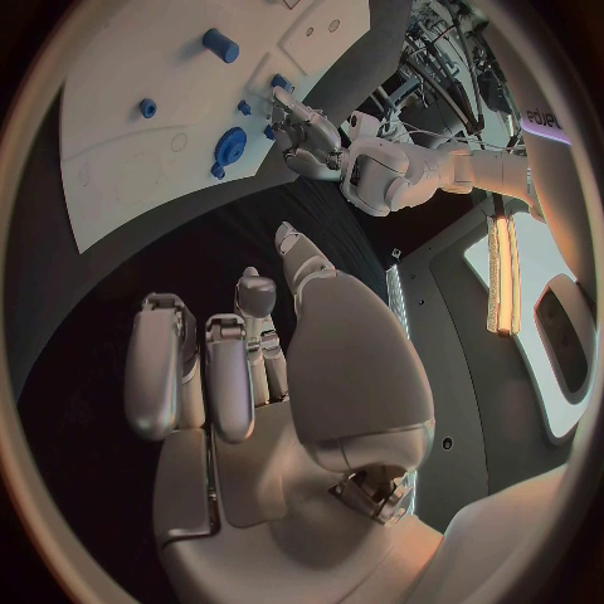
does pixel (235,131) sit closer to the lens than pixel (425,351) does
(yes/no) yes
Distance of pixel (188,156) from the lens in centimetres? 17.5cm
Is the camera closer to pixel (408,281) than to pixel (232,196)? (yes/no) no
Pixel (169,196): more than 40cm from the lens or not? (yes/no) no
What depth would a depth sensor at the camera report for pixel (234,121) in centimetres? 19.3cm
